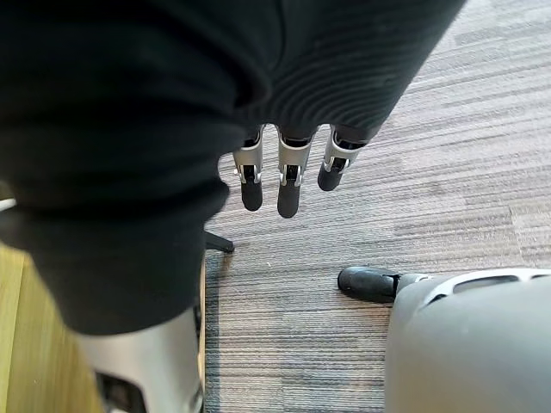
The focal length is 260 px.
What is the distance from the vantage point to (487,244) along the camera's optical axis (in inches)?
18.38

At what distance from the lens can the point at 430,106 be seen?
21.59 inches

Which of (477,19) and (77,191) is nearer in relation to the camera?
(77,191)

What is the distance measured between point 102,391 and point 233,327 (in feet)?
1.828

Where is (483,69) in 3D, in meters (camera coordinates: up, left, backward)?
(0.303, -0.442, -0.531)

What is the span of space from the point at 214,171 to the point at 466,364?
11.9 centimetres

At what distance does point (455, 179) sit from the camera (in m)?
0.505

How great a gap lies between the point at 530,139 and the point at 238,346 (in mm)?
703

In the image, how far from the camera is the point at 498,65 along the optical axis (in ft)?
1.718

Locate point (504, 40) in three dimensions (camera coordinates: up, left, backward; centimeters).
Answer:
(36.6, -49.2, -52.9)

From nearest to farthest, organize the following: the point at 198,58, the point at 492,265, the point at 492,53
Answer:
the point at 198,58 < the point at 492,265 < the point at 492,53

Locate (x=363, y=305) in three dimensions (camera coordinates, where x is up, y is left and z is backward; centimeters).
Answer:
(-17.5, -18.3, -50.5)

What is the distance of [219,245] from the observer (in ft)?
1.825

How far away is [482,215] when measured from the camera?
1.571 ft

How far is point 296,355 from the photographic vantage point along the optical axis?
1.706ft

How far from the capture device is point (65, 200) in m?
0.042

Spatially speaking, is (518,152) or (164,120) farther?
(518,152)

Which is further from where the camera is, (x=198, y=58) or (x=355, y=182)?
(x=355, y=182)

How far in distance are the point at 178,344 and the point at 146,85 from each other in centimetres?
5.4

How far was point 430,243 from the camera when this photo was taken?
49.4 cm

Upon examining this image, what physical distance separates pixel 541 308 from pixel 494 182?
0.513 meters

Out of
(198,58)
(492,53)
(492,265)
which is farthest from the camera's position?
(492,53)

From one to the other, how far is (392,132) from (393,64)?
22.47 inches
